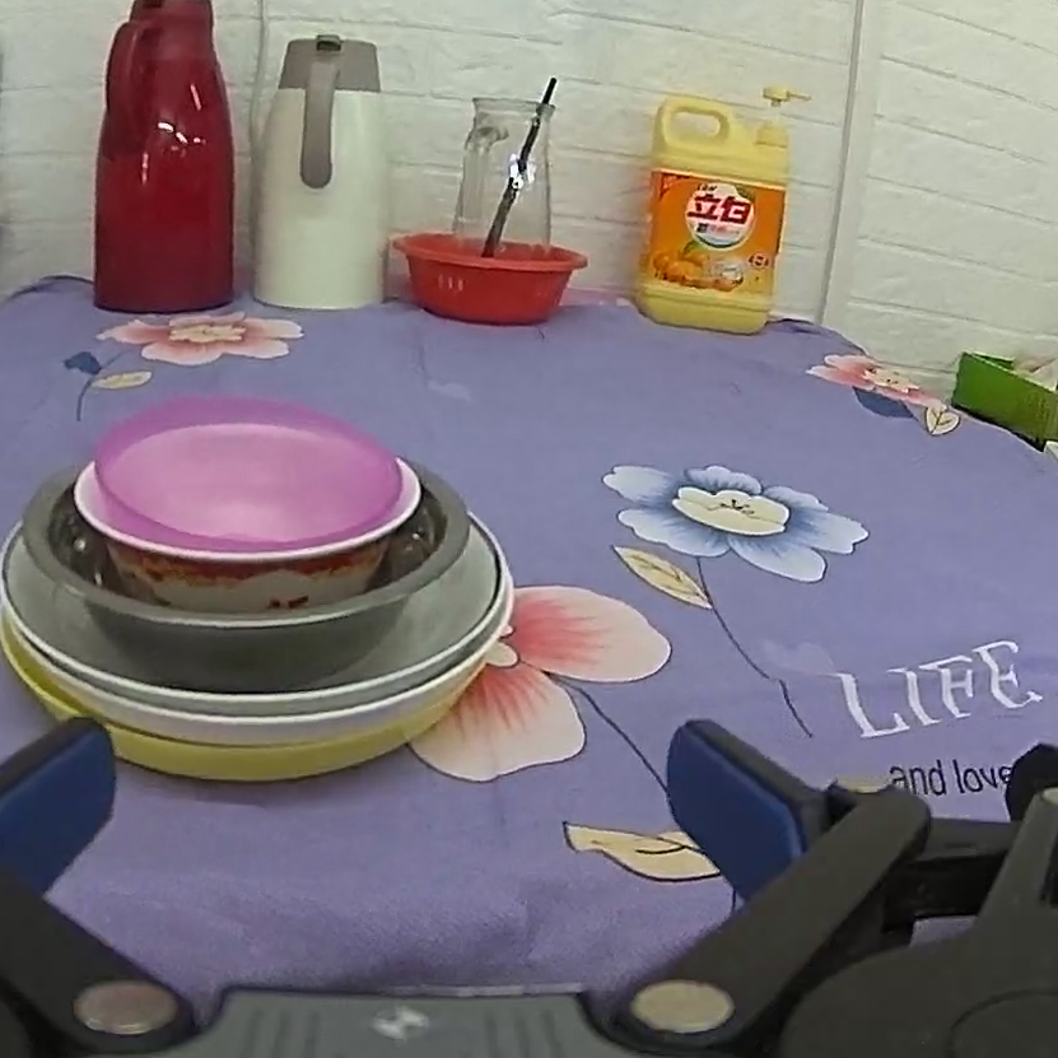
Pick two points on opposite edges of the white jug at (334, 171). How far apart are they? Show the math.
Physical size: about 12.3 cm
Opposite edges: (257, 171), (390, 171)
Apparent size = 390 - 257 = 133 px
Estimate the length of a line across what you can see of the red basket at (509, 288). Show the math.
Physical size: about 14.4 cm
Opposite edges: (409, 272), (564, 290)
Apparent size = sqrt((564 - 409)^2 + (290 - 272)^2) = 156 px
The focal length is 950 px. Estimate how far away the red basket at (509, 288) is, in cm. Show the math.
Distance = focal length * physical size / apparent size = 950 * 14.4 / 156 = 87.7 cm
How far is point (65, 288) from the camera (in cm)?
91.7
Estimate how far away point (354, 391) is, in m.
0.630
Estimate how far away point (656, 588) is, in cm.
40.7
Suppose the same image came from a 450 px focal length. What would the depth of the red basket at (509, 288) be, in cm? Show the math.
Distance = focal length * physical size / apparent size = 450 * 14.4 / 156 = 41.5 cm
